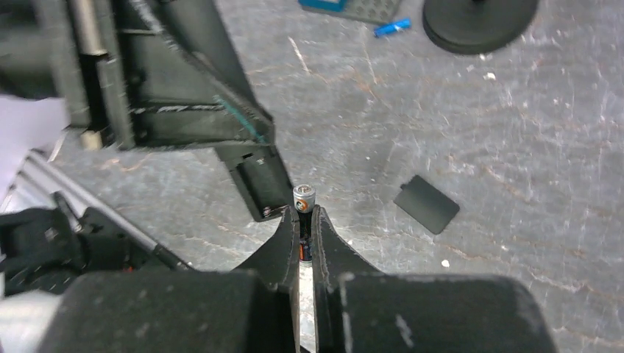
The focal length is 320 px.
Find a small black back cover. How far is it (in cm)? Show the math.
Position in the image: (421, 200)
Edges: (401, 186), (449, 221)
Apparent span = √((449 - 401)² + (221 - 186)²) = 59 px
Actual span ≈ 5.8 cm
Depth = focal length · actual span / apparent span = 320 · 5.8 / 59 = 31.5 cm
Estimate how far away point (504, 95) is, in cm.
32.8
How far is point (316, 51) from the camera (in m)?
0.416
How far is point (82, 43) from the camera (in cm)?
14.6
